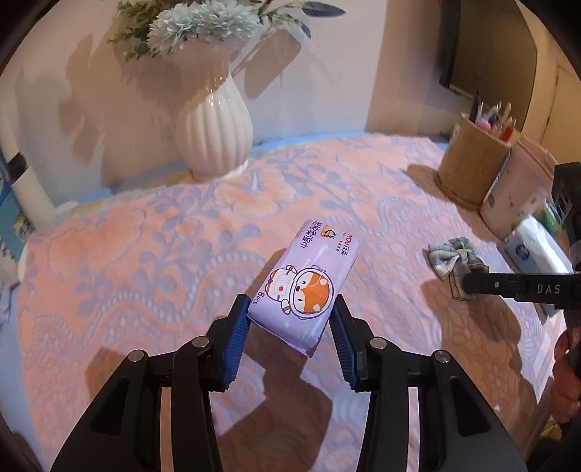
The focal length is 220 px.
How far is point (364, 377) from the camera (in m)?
0.062
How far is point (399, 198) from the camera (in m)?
0.246
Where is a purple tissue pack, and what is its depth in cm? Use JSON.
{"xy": [291, 305], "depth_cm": 10.5}
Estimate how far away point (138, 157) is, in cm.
26.7
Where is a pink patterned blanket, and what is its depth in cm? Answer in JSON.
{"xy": [144, 274], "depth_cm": 16.2}
